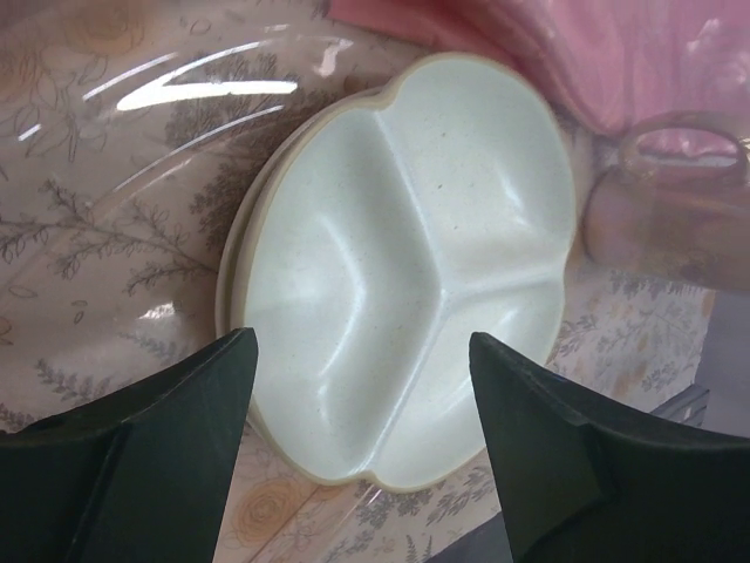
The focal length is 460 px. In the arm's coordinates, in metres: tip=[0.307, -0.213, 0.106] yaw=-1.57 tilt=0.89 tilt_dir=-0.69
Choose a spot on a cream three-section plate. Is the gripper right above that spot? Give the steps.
Cream three-section plate: at (413, 225)
Going straight down, the gripper lands at: (279, 303)
Error right in the image ~ 0.057 m
Error up in the image ~ 0.031 m
Image right, in the arm's axes = (cos(yaw), sin(yaw)) = (cos(-1.57), sin(-1.57)) = (0.001, -1.000)
Image up, in the arm's axes = (-sin(yaw), cos(yaw)) = (1.000, 0.001)
Move = error right * image right + error up * image up = 0.057 * (0.001, -1.000) + 0.031 * (1.000, 0.001) = (0.031, -0.057) m
Goal = tip + move = (0.307, -0.213) + (0.031, -0.057) = (0.338, -0.270) m
Distance to move = sqrt(0.031**2 + (-0.057)**2) = 0.065 m
Lined up (within 0.02 m)? 0.065 >= 0.02, so no
